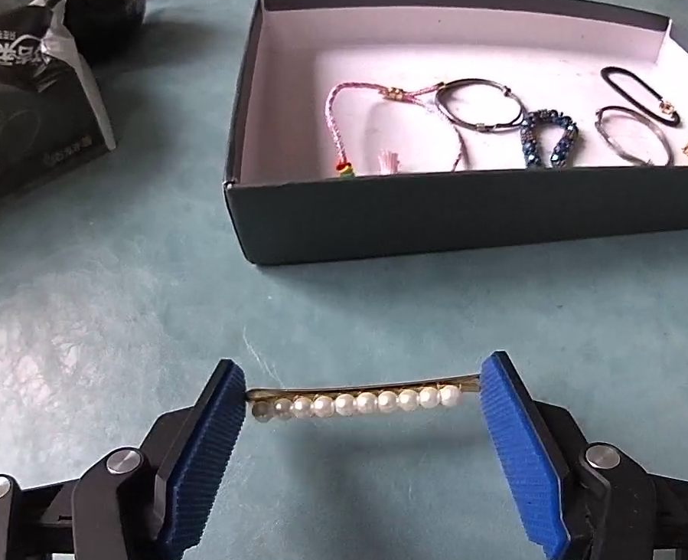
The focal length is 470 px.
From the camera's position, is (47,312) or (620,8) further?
(620,8)

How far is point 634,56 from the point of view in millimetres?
268

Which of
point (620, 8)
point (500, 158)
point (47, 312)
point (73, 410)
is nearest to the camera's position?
point (73, 410)

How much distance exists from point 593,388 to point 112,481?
140mm

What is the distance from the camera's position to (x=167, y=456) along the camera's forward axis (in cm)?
8.1

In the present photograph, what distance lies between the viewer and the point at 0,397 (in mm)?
135

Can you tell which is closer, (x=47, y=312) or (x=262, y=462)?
(x=262, y=462)

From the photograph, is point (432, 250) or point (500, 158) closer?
point (432, 250)

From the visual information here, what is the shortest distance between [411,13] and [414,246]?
16.8cm

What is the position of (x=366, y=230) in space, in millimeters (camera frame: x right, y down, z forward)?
(8, -16, 156)

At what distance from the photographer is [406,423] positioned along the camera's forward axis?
135mm

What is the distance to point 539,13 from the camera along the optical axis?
9.73 inches

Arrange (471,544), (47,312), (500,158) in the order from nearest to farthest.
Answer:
1. (471,544)
2. (47,312)
3. (500,158)

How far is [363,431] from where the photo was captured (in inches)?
5.26

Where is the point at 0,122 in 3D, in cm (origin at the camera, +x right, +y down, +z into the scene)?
(-15.4, -6.6, 16.0)

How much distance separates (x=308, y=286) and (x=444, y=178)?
0.059 metres

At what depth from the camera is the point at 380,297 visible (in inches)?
6.32

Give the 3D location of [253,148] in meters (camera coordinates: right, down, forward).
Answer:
(-0.038, -0.054, 0.187)

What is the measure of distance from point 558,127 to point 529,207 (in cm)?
9.1

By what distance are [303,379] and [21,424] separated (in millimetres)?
103

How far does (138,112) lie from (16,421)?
0.171 m

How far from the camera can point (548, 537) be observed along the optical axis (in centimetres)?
6.7

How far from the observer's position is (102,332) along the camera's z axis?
0.500 ft
